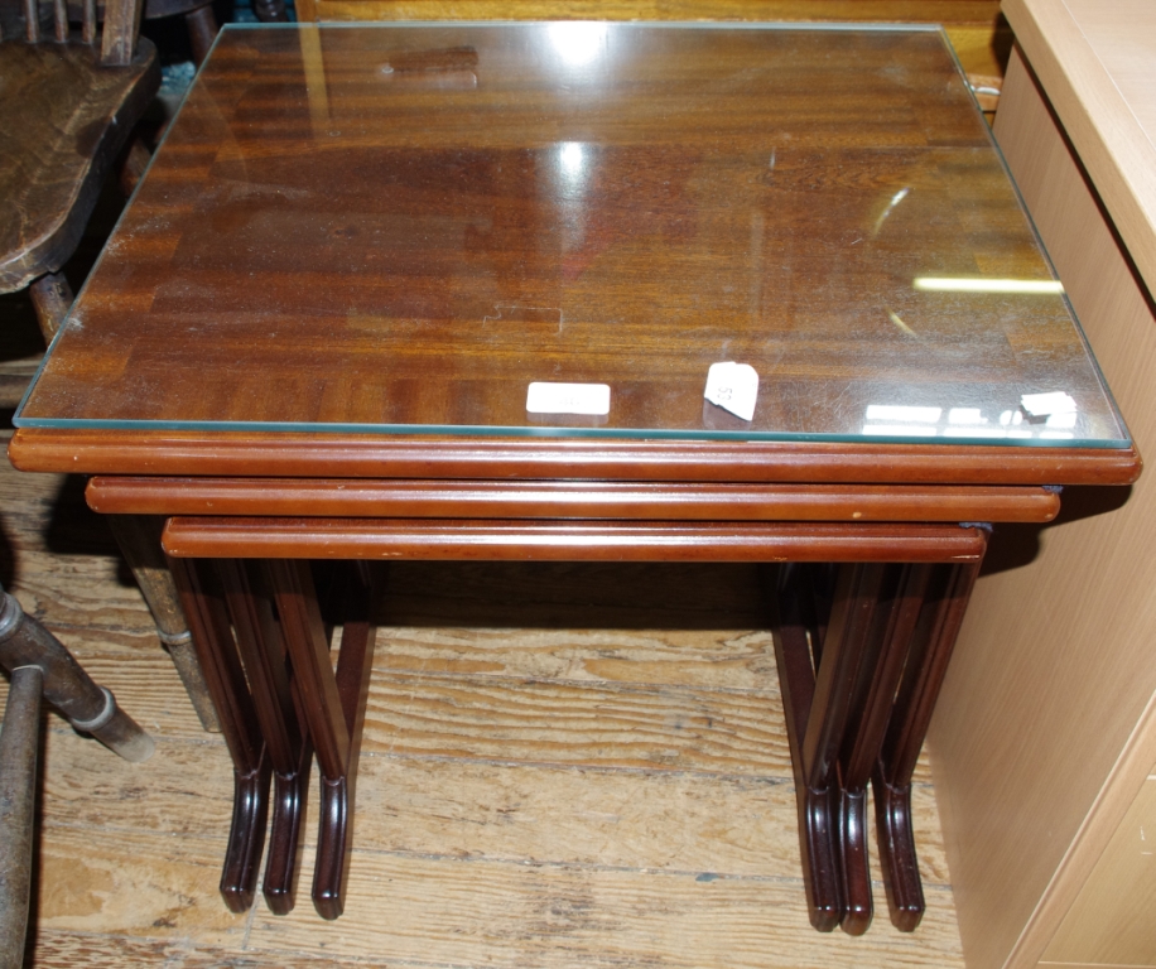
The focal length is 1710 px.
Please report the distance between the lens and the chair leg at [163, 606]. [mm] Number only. 1102
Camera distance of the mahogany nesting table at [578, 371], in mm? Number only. 837
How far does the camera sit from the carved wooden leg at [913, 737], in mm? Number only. 1058
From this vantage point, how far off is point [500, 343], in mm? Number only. 854
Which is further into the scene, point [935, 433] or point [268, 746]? point [268, 746]
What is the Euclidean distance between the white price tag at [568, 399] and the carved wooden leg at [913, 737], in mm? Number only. 375
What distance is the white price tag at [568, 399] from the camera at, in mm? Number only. 820
